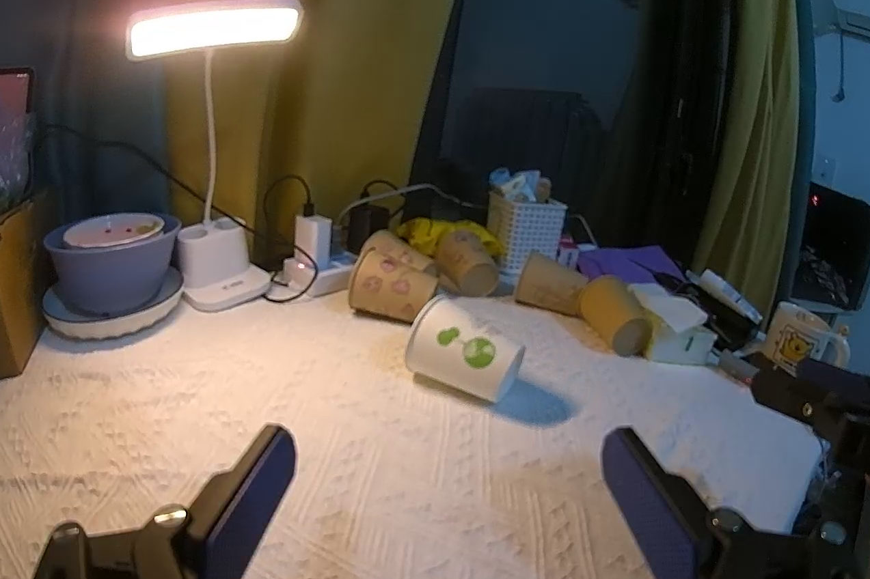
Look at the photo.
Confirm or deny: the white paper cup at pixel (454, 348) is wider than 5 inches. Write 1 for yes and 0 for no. 0
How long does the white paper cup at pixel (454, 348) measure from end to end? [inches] 3.5
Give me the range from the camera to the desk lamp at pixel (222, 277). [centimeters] 44.4
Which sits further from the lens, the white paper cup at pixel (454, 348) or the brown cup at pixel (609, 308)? brown cup
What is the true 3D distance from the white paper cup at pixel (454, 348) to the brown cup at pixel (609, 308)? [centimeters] 22.1
